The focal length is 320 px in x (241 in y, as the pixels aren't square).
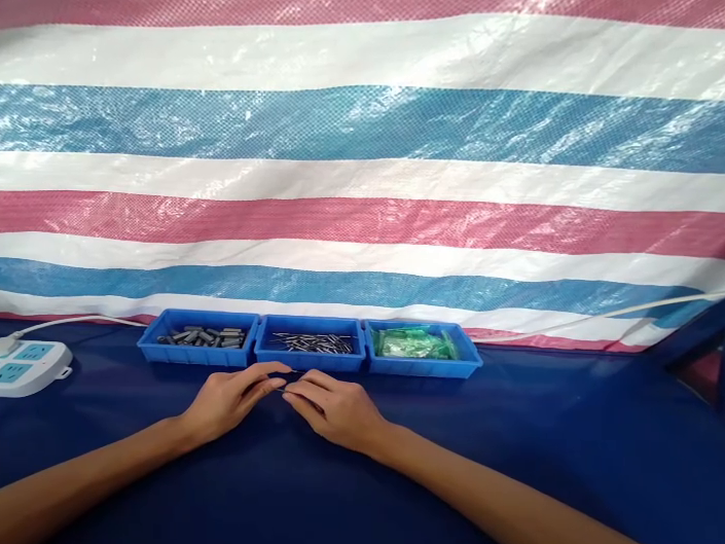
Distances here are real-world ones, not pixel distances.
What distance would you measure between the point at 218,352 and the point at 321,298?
0.17 meters

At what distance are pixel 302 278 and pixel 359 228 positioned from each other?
0.12 m

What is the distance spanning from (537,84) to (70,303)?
0.65m

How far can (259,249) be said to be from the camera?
1.328 feet

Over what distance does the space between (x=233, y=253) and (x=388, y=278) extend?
21.5 cm

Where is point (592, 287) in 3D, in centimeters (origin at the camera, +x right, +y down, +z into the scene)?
(32.1, 3.1, 52.0)

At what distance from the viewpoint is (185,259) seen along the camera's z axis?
1.278 ft

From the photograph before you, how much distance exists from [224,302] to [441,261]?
1.038 ft

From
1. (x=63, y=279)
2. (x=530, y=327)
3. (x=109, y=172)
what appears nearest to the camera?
(x=109, y=172)

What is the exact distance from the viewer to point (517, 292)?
0.50m

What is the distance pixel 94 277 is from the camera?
382 millimetres

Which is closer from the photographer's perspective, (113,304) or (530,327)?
(113,304)

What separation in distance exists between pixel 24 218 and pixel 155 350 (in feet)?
0.90

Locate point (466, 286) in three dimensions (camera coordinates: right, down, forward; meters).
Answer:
(0.142, 0.028, 0.482)

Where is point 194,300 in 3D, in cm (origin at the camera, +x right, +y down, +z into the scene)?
(-25.3, 5.6, 44.8)

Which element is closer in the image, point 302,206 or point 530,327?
point 302,206

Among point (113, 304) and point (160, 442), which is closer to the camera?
point (160, 442)

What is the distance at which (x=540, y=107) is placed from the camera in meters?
0.33

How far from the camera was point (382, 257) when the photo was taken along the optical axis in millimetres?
428

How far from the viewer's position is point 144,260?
1.222 ft

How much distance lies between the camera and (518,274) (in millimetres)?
468

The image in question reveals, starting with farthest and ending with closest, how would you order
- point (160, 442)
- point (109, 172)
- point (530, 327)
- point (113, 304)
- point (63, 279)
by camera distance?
point (530, 327) > point (113, 304) > point (63, 279) > point (109, 172) > point (160, 442)

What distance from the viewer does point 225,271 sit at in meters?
0.43
